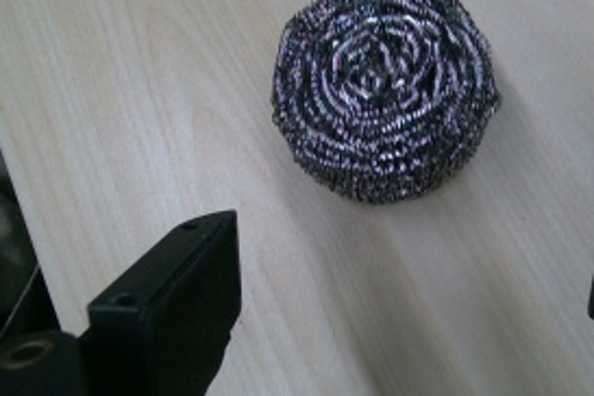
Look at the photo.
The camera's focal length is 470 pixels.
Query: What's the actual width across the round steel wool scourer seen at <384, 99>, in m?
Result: 0.053 m.
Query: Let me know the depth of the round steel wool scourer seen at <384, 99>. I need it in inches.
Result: 4.4 in.
